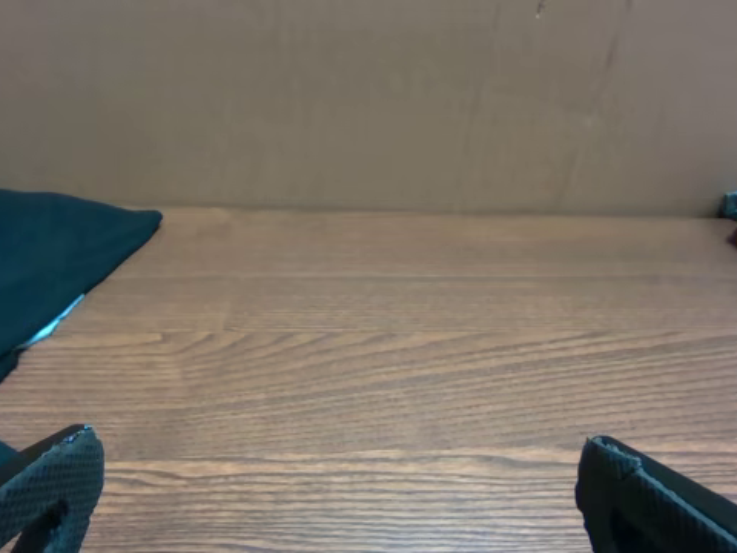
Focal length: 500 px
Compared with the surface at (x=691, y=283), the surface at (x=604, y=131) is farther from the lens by 9 centimeters.
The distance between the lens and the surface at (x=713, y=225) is 68 centimeters.
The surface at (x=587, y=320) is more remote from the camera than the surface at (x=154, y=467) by 17 centimeters.
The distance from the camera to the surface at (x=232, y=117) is 55 centimeters.
